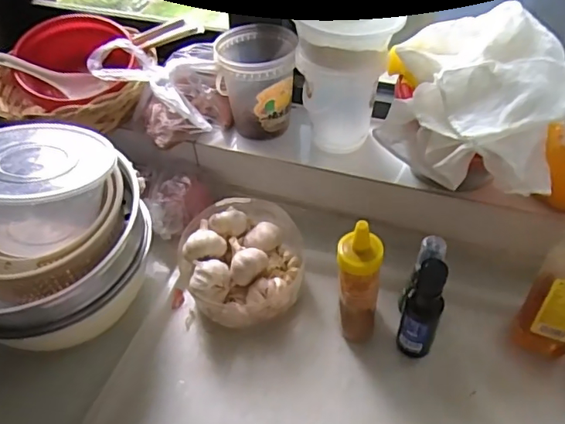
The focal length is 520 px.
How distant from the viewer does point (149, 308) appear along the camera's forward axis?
27.51 inches

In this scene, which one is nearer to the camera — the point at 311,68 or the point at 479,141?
the point at 479,141

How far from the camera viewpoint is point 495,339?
2.144ft

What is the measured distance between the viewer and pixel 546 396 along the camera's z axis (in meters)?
0.607

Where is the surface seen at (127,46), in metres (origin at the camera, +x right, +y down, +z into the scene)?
(-0.218, -0.233, 0.733)

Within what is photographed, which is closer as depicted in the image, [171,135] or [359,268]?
[359,268]

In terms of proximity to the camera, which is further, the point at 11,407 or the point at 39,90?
the point at 39,90

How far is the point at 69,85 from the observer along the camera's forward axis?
793 mm

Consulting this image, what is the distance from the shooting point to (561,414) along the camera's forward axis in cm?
57.9

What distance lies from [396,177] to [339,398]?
1.077 feet

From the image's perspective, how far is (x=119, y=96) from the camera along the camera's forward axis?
768 millimetres

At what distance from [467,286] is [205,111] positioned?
458mm

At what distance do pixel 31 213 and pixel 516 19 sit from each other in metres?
0.610

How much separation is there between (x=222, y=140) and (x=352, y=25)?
0.943ft

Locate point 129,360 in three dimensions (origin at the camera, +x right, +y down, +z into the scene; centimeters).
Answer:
(-19.4, 18.9, 65.8)

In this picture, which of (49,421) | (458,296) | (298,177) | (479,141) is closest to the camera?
(479,141)

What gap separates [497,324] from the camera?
663 millimetres

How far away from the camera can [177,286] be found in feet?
2.359

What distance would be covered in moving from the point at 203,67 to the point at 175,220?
9.32 inches

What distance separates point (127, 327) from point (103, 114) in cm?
30.8

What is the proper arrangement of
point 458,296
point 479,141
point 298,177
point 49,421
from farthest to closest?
point 298,177
point 458,296
point 49,421
point 479,141

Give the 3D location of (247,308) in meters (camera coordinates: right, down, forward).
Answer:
(-0.043, 0.119, 0.644)

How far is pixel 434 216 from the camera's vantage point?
754 mm
